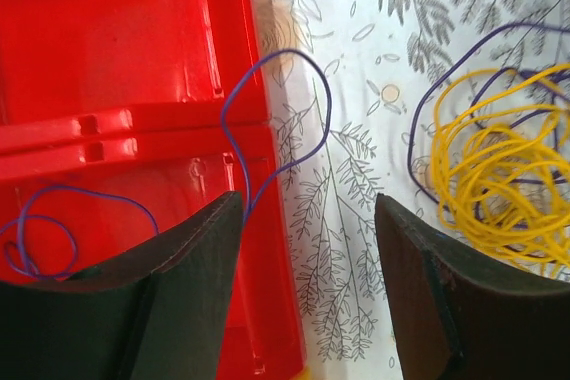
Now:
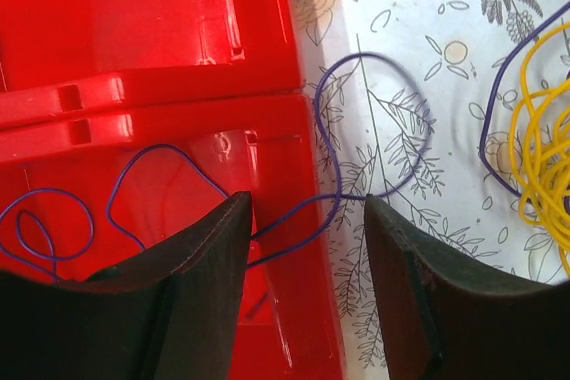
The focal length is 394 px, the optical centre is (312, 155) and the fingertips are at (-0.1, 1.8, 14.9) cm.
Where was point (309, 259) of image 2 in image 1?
[274, 264]
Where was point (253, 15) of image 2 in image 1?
[231, 62]
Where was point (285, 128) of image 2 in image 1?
[255, 153]
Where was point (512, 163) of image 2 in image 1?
[433, 179]
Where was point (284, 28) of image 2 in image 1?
[255, 73]
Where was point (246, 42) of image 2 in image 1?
[225, 84]
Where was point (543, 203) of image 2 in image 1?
[456, 210]
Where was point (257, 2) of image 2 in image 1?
[234, 53]
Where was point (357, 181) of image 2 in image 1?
[314, 197]
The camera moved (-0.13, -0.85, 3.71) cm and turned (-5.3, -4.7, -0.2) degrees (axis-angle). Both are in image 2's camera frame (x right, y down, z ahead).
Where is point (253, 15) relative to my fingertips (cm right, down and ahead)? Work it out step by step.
Match in image 1: (231, 62)
Lens distortion: small
With the camera's turn undone = (231, 62) rotated by (5.3, 4.7, 0.2) degrees = (263, 24)
Parallax in x = 263 − 253 = 10 px
Pixels from centre = 263 − 312 = -49 px
Depth = (focal length × move right − pixels from centre × move ahead) / parallax = (394 × (-0.13) − (-49) × 3.71) / 10 = (-51.22 − (-181.79)) / 10 = 130.57 / 10 = 13.1 cm
Right of the camera = (x − centre x) × depth / focal length = (253 − 312) × 13.1 / 394 = -2.0 cm
Down from the camera = (y − centre y) × depth / focal length = (15 − 155) × 13.1 / 394 = -4.7 cm
From the fingertips = (right, down, depth) − fingertips = (-2.0, -4.7, 13.1) − (-0.1, 1.8, 14.9) = (-1.9, -6.5, -1.8) cm
Would the fingertips close on that exact spot? no
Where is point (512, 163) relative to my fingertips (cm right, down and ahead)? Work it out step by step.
Match in image 1: (433, 179)
Lens distortion: small
With the camera's turn undone = (433, 179) rotated by (5.3, 4.7, 0.2) degrees = (469, 143)
Parallax in x = 469 − 512 = -43 px
Pixels from centre = 469 − 312 = 157 px
Depth = (focal length × move right − pixels from centre × move ahead) / parallax = (394 × (-0.13) − 157 × 3.71) / (-43) = (-51.22 − 582.47) / (-43) = -633.69 / (-43) = 14.7 cm
Right of the camera = (x − centre x) × depth / focal length = (512 − 312) × 14.7 / 394 = 7.5 cm
Down from the camera = (y − centre y) × depth / focal length = (163 − 155) × 14.7 / 394 = 0.3 cm
From the fingertips = (right, down, depth) − fingertips = (7.5, 0.3, 14.7) − (-0.1, 1.8, 14.9) = (7.6, -1.5, -0.2) cm
Would the fingertips close on that exact spot? no
